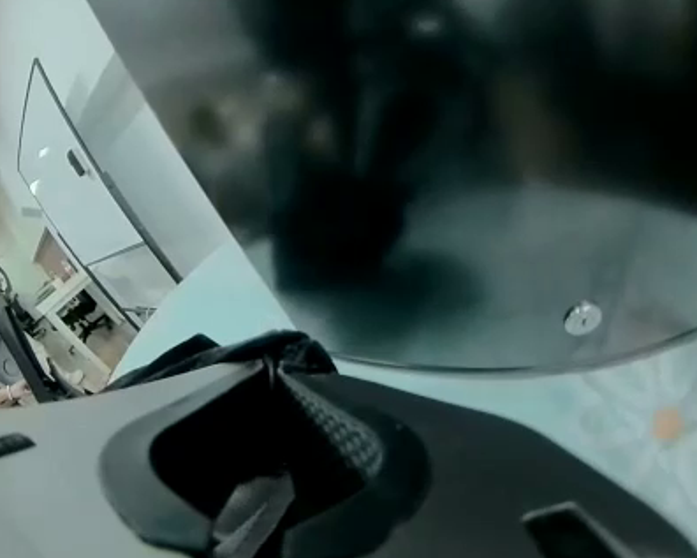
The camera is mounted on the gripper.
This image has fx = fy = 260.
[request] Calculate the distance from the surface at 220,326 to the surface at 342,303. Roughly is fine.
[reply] I get 29 cm.
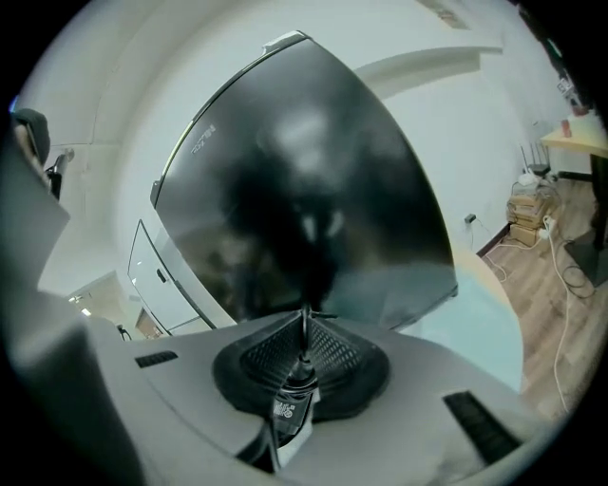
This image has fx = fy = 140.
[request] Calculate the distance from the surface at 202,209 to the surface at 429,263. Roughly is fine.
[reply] I get 32 cm.
